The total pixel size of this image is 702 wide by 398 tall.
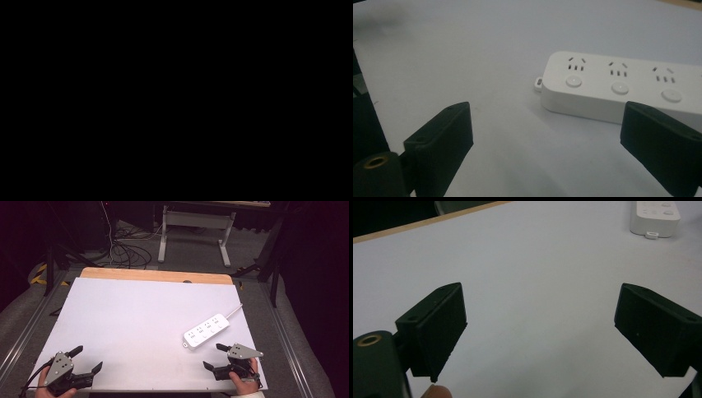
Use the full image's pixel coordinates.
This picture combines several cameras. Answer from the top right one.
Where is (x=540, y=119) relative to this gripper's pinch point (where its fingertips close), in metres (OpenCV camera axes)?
(0.005, 0.015, 0.069)

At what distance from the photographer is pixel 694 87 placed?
158 mm

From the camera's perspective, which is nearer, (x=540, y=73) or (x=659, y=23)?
(x=540, y=73)

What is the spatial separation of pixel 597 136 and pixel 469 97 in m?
0.143

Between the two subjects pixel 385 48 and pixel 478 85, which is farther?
pixel 385 48

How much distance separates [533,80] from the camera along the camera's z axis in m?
0.220

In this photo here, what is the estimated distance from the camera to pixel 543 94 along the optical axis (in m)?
0.176

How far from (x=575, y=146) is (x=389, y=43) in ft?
1.094

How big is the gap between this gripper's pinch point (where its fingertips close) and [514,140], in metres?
0.067

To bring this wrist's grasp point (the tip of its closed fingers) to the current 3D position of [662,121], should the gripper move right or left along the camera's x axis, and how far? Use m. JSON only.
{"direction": "right", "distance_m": 0.047}

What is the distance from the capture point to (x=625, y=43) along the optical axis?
0.865ft

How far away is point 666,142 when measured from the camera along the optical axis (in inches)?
2.74

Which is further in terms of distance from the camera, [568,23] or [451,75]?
[568,23]

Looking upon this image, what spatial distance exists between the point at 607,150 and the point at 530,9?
0.314 meters

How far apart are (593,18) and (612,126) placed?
23.2 centimetres

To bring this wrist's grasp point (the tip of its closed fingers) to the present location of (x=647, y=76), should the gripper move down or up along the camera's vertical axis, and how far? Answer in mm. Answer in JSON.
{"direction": "up", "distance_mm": 27}

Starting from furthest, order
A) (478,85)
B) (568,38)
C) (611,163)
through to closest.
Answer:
(568,38)
(478,85)
(611,163)

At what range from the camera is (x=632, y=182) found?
0.138 meters

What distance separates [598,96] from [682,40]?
8.52 inches

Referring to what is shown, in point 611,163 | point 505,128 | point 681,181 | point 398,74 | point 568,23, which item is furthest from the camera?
point 568,23

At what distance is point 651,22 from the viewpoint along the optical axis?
0.995 ft

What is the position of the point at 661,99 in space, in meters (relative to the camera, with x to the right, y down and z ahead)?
(0.114, 0.001, 0.151)

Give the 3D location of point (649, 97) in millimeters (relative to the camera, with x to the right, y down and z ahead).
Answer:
(105, -1, 153)

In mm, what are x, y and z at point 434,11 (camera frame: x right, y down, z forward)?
(-197, -185, 378)

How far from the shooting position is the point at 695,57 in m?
0.236

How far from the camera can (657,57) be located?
0.787 ft

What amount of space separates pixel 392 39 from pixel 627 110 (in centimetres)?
37.2
